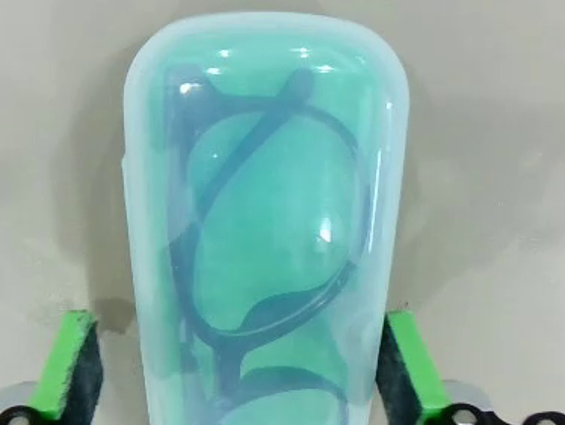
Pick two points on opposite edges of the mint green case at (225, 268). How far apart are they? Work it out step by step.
True size ≈ 6.5 cm
Endpoints: (132, 268), (390, 268)
Size in pixels = 390 - 132 = 258 px
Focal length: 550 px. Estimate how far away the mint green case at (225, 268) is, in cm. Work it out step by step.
Depth = focal length × true size / size in pixels = 550 × 6.5 / 258 = 13.9 cm
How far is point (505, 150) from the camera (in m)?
0.147
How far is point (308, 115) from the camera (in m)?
0.123
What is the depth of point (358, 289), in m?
0.134
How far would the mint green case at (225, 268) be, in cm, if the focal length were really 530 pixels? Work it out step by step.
Depth = focal length × true size / size in pixels = 530 × 6.5 / 258 = 13.4 cm
